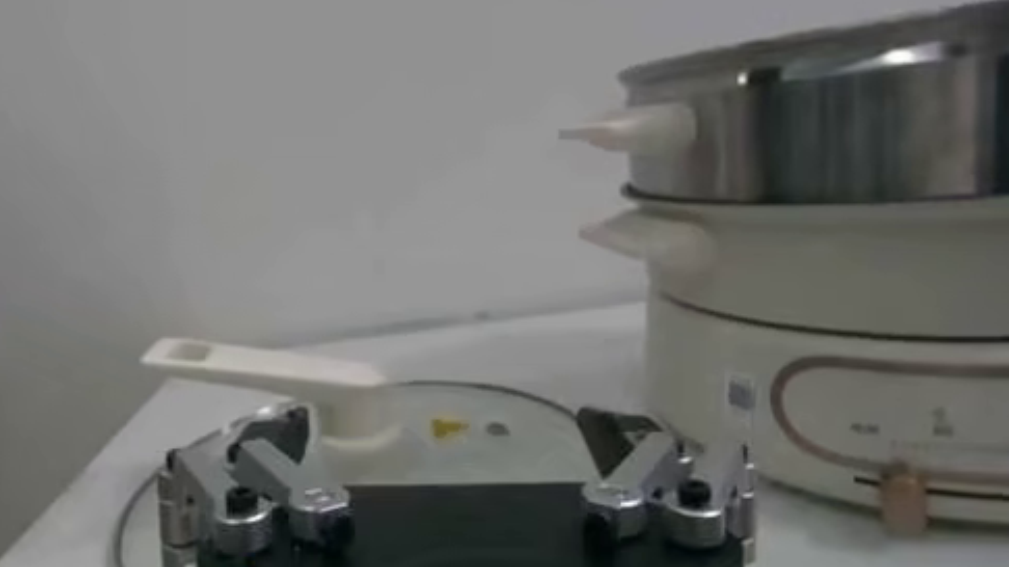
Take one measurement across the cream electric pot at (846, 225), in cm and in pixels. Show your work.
Physical size ≈ 20.3 cm
Opposite edges: (815, 33), (834, 495)
Size in pixels = √((834 - 815)² + (495 - 33)²) = 462 px
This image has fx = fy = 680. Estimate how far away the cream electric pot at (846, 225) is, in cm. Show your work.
Distance from the camera = focal length · physical size / size in pixels = 680 · 20.3 / 462 = 29.9 cm
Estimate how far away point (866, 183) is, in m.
0.272
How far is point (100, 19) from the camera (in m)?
0.669
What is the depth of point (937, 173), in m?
0.258
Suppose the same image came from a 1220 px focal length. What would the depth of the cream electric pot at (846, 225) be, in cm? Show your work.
Distance from the camera = focal length · physical size / size in pixels = 1220 · 20.3 / 462 = 53.6 cm
